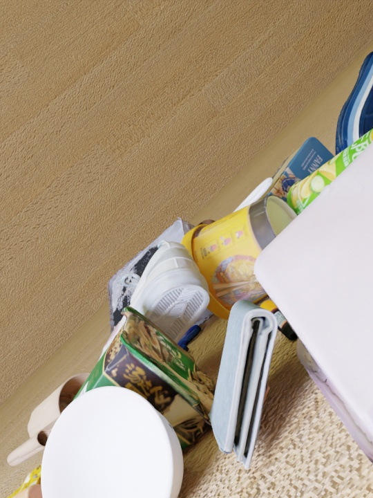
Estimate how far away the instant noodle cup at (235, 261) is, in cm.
72.4
